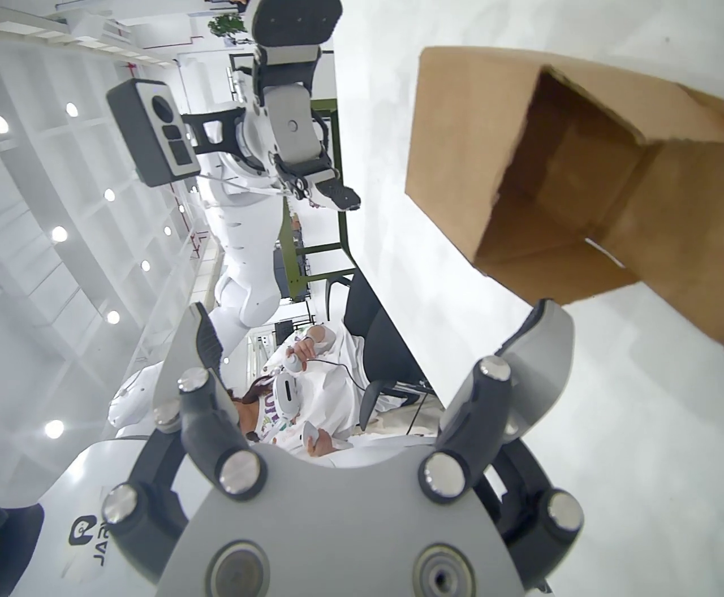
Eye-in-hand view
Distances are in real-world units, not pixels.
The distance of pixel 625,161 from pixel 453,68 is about 9 cm.
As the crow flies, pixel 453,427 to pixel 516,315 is 19 cm.
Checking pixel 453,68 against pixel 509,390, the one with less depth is pixel 509,390.
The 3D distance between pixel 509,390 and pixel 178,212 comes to 747 cm.
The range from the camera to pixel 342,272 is 103 cm.
